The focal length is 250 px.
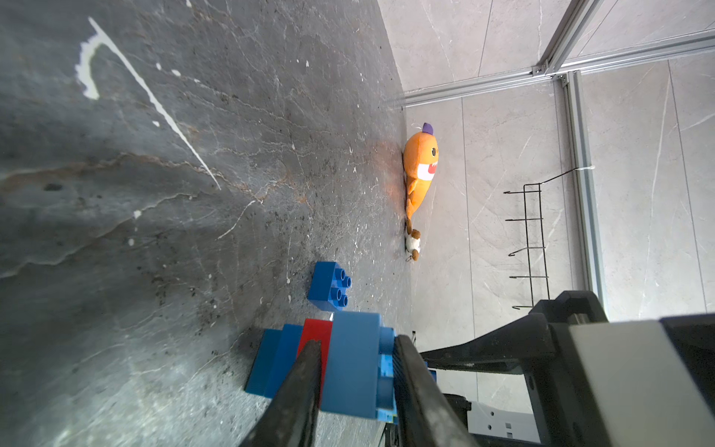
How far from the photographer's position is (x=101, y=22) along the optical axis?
86mm

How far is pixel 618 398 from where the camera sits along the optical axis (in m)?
0.065

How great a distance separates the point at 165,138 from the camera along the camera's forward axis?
0.105 metres

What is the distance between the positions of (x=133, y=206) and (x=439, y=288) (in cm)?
80.5

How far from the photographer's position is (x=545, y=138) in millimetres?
716

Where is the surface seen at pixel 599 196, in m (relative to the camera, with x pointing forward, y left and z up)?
(0.658, -0.643, 0.043)

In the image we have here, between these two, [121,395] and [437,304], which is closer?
[121,395]

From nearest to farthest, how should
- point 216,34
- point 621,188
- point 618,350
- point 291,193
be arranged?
point 618,350 → point 216,34 → point 291,193 → point 621,188

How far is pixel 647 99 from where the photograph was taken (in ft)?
2.116

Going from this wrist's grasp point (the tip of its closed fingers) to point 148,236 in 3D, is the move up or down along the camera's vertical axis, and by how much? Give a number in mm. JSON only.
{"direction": "up", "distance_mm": 42}

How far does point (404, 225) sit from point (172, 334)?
0.619 m

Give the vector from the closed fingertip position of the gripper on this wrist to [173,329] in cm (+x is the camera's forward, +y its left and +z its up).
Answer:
(0.9, 7.7, 0.5)

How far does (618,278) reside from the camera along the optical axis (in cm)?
63.4

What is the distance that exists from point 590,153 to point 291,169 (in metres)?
0.822

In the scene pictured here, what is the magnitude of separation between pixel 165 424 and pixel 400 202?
1.898ft

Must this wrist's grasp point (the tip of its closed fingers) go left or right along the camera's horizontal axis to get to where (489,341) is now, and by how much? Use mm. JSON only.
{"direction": "right", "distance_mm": 76}

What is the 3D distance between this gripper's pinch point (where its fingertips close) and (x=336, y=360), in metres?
0.009

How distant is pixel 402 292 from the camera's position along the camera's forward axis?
24.23 inches

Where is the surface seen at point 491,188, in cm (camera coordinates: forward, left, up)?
(75.6, -41.0, 7.2)

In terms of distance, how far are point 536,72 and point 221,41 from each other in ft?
2.875

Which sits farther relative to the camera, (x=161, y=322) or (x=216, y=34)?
(x=216, y=34)

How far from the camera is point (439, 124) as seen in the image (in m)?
0.826

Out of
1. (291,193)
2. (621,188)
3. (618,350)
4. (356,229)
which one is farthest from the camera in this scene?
(621,188)

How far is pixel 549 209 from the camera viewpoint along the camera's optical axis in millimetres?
698

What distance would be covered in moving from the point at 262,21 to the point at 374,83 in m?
0.296

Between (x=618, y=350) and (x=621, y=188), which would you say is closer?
(x=618, y=350)

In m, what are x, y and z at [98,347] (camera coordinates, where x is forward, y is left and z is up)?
(0.082, 0.085, -0.041)
